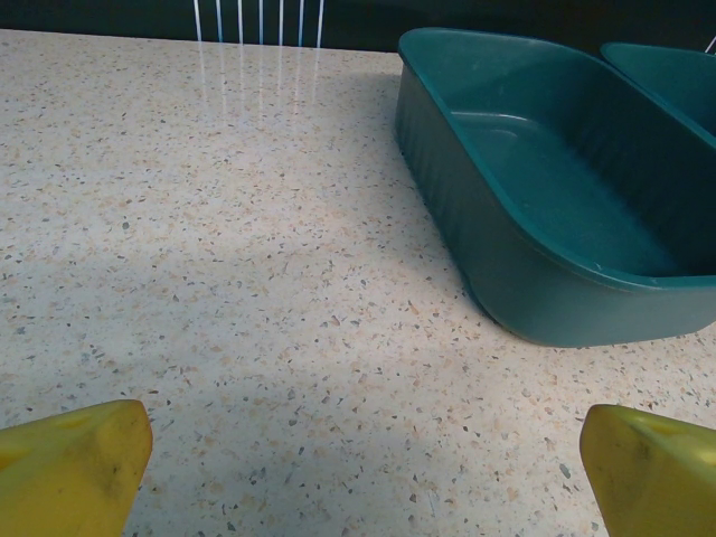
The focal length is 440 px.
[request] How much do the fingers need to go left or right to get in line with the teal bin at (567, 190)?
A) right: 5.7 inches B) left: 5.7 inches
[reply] A
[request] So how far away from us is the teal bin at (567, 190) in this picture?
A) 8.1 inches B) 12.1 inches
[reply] B
